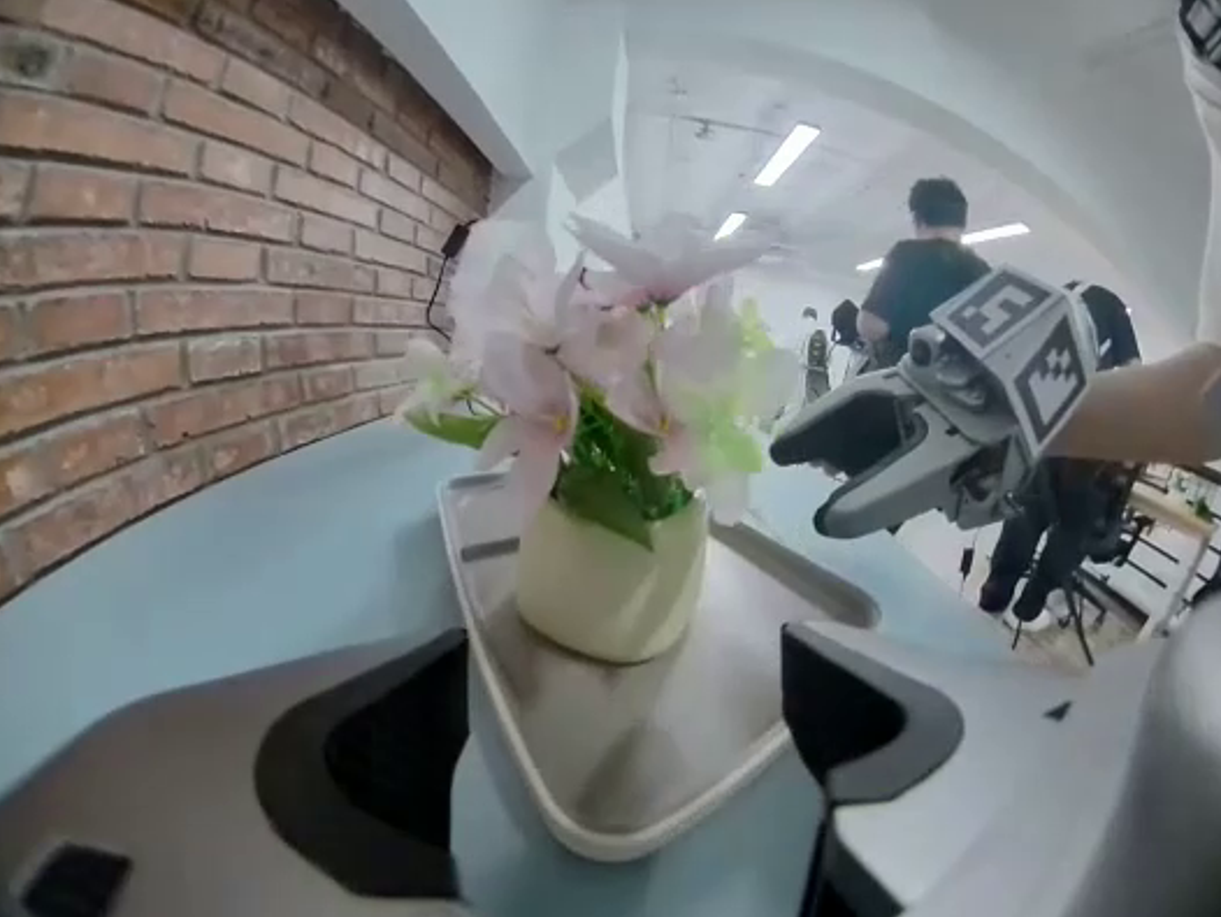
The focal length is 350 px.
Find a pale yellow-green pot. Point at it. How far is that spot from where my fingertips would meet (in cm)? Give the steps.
Where the fingertips would meet: pixel (636, 624), depth: about 11.0 cm
Pale yellow-green pot: pixel (607, 597), depth: about 15.2 cm
Ahead = object depth - fingertip depth = 15.2 - 11.0 = 4.2 cm
Right of the fingertips: about -1.0 cm
Down from the fingertips: about 0.7 cm
Straight-line distance = sqrt(ahead^2 + right^2 + down^2) = sqrt(4.2^2 + (-1.0)^2 + 0.7^2) = 4.4 cm
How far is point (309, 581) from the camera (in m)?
0.19
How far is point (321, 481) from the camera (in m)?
0.33
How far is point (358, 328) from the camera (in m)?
0.51
